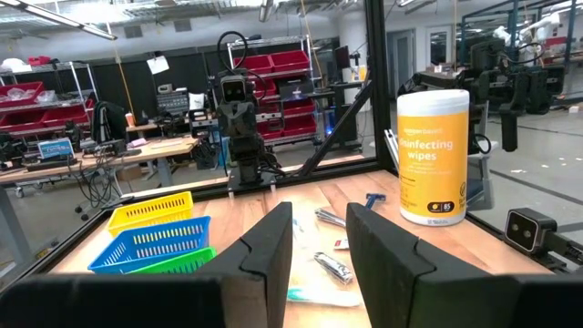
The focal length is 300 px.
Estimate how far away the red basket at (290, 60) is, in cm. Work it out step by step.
Real span ≈ 50.8 cm
Edges: (273, 63), (308, 58)
Span in the image = sqrt((308 - 273)^2 + (63 - 58)^2) = 35 px
Distance = focal length * real span / span in the image = 300 * 50.8 / 35 = 435.4 cm
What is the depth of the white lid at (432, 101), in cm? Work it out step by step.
Real span ≈ 3.5 cm
Edges: (432, 90), (433, 114)
Span in the image = sqrt((433 - 432)^2 + (114 - 90)^2) = 24 px
Distance = focal length * real span / span in the image = 300 * 3.5 / 24 = 43.8 cm
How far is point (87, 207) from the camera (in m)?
3.315
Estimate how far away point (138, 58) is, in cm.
415.9
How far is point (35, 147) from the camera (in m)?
2.203
